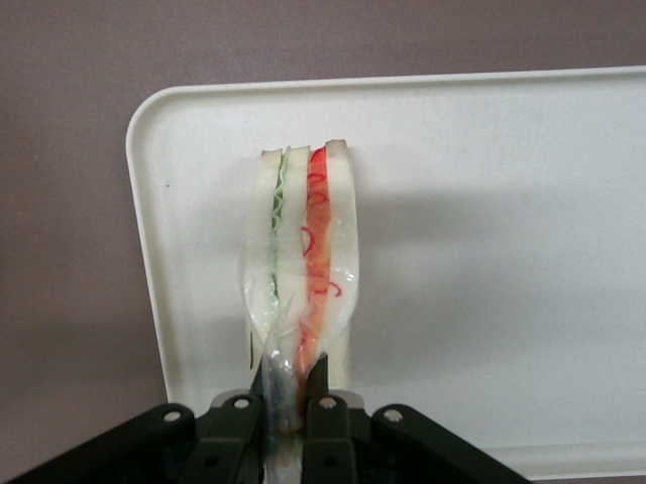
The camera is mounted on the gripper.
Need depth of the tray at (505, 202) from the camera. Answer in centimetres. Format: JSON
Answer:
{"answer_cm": 23.5}
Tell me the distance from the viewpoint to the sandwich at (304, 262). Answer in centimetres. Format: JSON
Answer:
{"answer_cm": 16.6}
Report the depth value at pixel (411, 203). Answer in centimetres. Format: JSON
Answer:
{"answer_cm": 23.4}
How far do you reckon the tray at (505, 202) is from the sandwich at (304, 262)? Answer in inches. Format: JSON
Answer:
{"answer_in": 5.5}
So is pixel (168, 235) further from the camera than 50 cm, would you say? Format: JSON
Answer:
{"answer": false}
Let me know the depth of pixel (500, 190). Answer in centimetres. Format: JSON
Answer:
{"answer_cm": 23.3}
